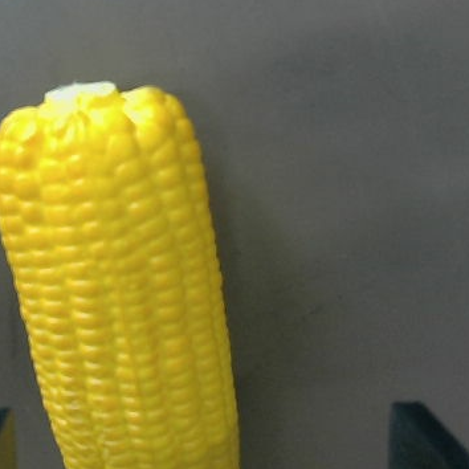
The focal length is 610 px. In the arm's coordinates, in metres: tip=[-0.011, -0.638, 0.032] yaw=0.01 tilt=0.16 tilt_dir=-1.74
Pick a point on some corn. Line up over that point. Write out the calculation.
Corn: at (102, 213)
Spot straight below the gripper: (196, 419)
Gap right in the picture ≈ -0.021 m
Gap up in the picture ≈ 0.060 m
Picture right, in the arm's axes = (cos(yaw), sin(yaw)) = (cos(0.01), sin(0.01)) = (1.000, 0.010)
Picture up, in the arm's axes = (-sin(yaw), cos(yaw)) = (-0.010, 1.000)
Move = gap right × picture right + gap up × picture up = -0.021 × (1.000, 0.010) + 0.060 × (-0.010, 1.000) = (-0.022, 0.060) m
New position = tip + move = (-0.011, -0.638) + (-0.022, 0.060) = (-0.033, -0.578) m
Length of the move = √((-0.022)² + 0.060²) = 0.064 m
Lined up before the move (within 0.02 m)? 0.064 ≥ 0.02, so no
